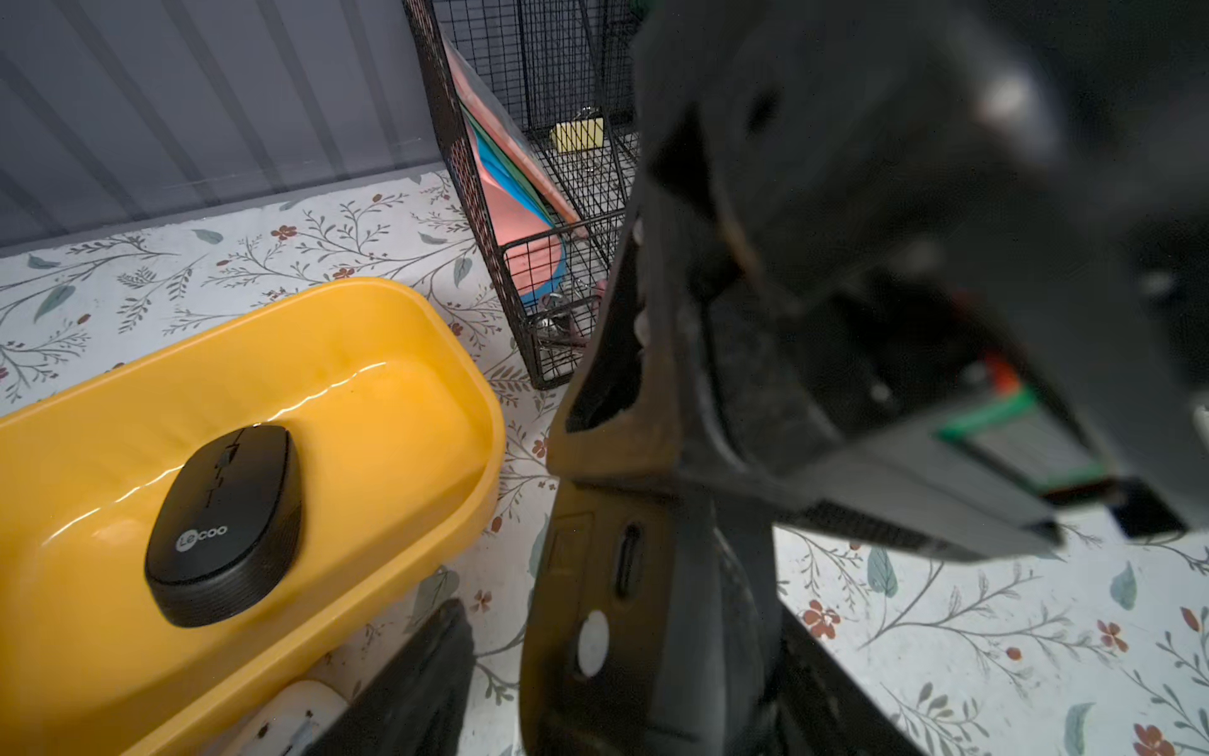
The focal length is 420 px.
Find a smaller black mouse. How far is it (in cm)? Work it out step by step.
Location: (228, 523)
Edges: (223, 436), (223, 618)
Size in the image = 618 - 436 = 182 px
Actual size ~ 9.2 cm
Distance from the camera = focal length * actual size / size in the image = 420 * 9.2 / 182 = 21.2 cm
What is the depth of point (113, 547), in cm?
22.0
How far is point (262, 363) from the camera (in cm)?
24.3
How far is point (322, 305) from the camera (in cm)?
24.4
